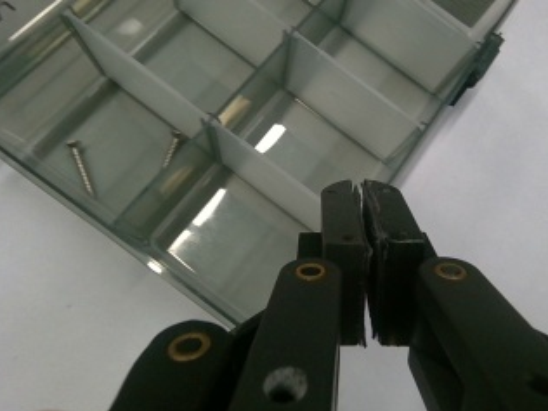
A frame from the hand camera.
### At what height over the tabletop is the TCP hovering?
roughly 6.1 cm

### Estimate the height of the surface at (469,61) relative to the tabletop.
roughly 4.0 cm

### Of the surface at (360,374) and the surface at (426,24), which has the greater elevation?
the surface at (426,24)

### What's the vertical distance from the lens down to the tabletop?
roughly 16.9 cm

